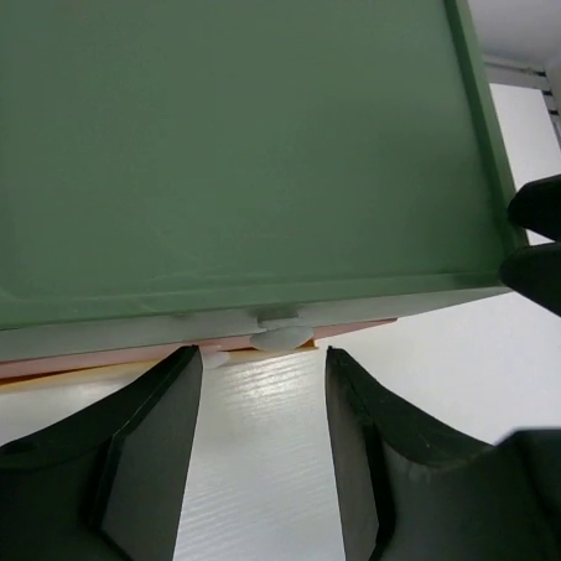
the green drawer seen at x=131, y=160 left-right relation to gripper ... Left.
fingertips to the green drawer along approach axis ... 0.8 in.
